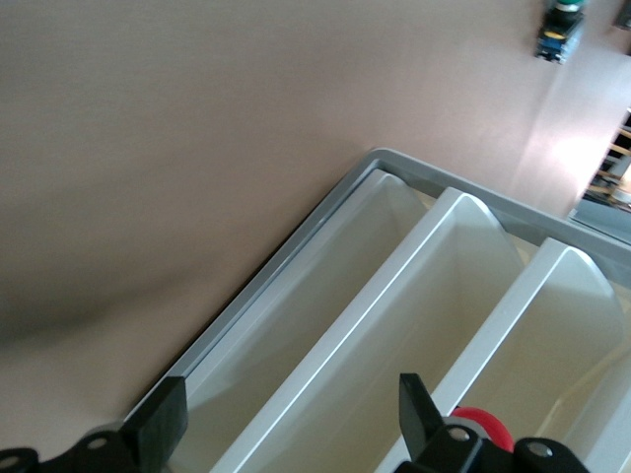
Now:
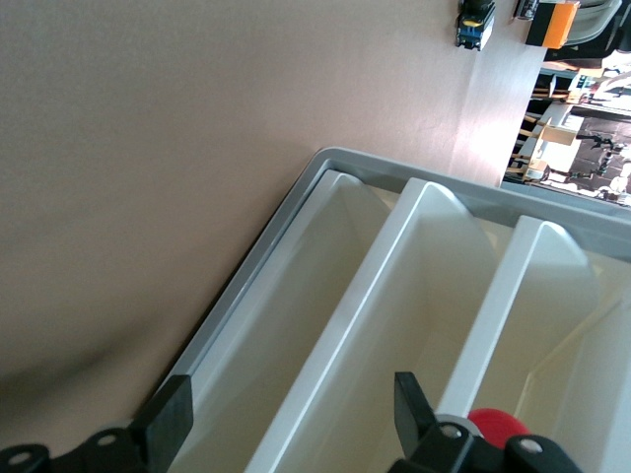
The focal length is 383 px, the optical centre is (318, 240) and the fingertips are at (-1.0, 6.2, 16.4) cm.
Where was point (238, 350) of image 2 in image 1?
[265, 321]
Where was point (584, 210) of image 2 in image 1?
[617, 241]
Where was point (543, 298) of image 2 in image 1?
[570, 323]
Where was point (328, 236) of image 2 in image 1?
[368, 229]
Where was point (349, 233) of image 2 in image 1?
[389, 229]
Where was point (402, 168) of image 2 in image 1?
[443, 177]
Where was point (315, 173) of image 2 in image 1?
[362, 171]
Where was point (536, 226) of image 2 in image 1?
[560, 249]
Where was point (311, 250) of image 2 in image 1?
[349, 240]
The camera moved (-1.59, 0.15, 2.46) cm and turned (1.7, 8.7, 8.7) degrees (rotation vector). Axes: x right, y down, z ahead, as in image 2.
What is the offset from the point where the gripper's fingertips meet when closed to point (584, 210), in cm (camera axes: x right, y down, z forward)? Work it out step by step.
In image 1: (617, 241)
Lens distortion: small
Corrected for the turn = (617, 241) rotated by (-1.7, -8.7, -8.7) degrees = (531, 215)
Parallax in x = 531 − 584 = -53 px
Pixels from centre = 531 − 318 = 213 px
Depth = (focal length × move right − pixels from centre × move ahead) / parallax = (383 × (-1.59) − 213 × 2.46) / (-53) = (-608.97 − 523.98) / (-53) = -1132.95 / (-53) = 21.4 cm
Right of the camera = (x − centre x) × depth / focal length = (584 − 318) × 21.4 / 383 = 14.9 cm
Down from the camera = (y − centre y) × depth / focal length = (210 − 240) × 21.4 / 383 = -1.7 cm
From the fingertips = (right, down, depth) − fingertips = (14.9, -1.7, 21.4) − (-1.0, 6.2, 16.4) = (15.9, -7.9, 5.0) cm
Is that point where the fingertips would close? no
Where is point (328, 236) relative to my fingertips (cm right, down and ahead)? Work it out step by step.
In image 1: (368, 229)
Lens distortion: small
Corrected for the turn = (368, 229) rotated by (-1.7, -8.7, -8.7) degrees = (308, 237)
Parallax in x = 308 − 328 = -20 px
Pixels from centre = 308 − 318 = -10 px
Depth = (focal length × move right − pixels from centre × move ahead) / parallax = (383 × (-1.59) − (-10) × 2.46) / (-20) = (-608.97 − (-24.6)) / (-20) = -584.37 / (-20) = 29.2 cm
Right of the camera = (x − centre x) × depth / focal length = (328 − 318) × 29.2 / 383 = 0.8 cm
Down from the camera = (y − centre y) × depth / focal length = (236 − 240) × 29.2 / 383 = -0.3 cm
From the fingertips = (right, down, depth) − fingertips = (0.8, -0.3, 29.2) − (-1.0, 6.2, 16.4) = (1.8, -6.5, 12.8) cm
Is that point where the fingertips would close? no
